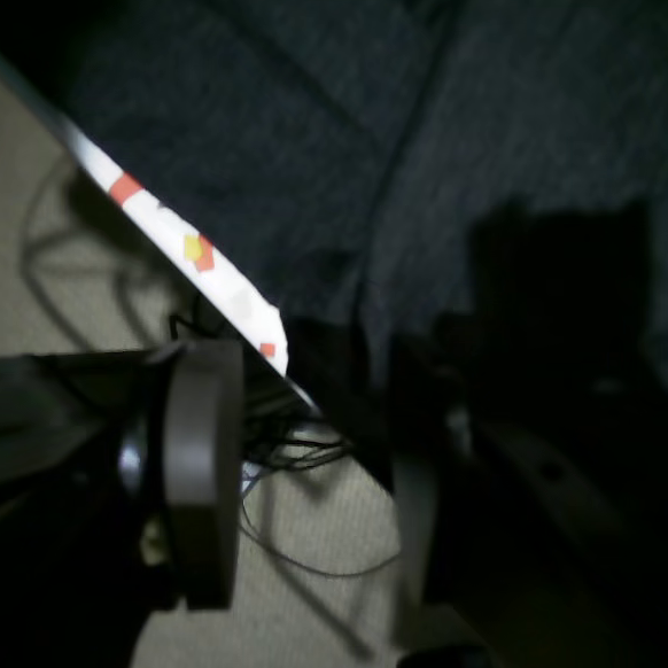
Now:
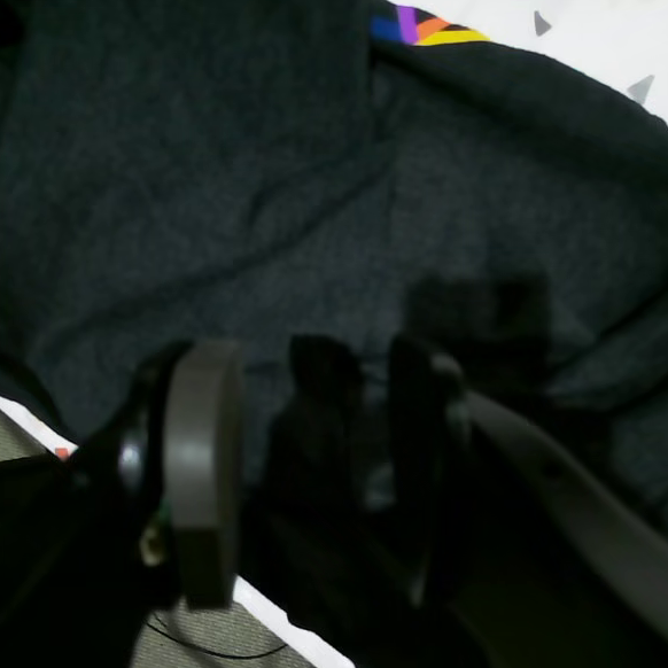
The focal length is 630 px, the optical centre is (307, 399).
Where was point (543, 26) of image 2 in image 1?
out of view
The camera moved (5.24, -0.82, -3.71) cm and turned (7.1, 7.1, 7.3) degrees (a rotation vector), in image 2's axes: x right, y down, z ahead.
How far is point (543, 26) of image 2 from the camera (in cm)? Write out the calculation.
Same point in image 1: out of view, so can't triangulate
Depth: about 21.5 cm
